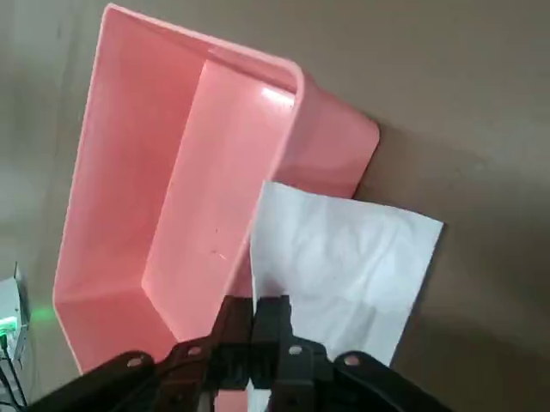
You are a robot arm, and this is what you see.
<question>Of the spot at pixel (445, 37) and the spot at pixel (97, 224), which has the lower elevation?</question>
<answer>It's the spot at pixel (445, 37).</answer>
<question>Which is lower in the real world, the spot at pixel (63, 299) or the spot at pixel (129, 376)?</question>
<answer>The spot at pixel (63, 299) is lower.</answer>
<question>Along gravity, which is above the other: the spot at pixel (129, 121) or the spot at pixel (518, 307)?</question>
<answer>The spot at pixel (129, 121) is higher.</answer>
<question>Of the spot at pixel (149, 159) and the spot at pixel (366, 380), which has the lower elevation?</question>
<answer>It's the spot at pixel (149, 159).</answer>
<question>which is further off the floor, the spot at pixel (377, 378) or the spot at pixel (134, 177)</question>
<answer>It's the spot at pixel (377, 378).</answer>
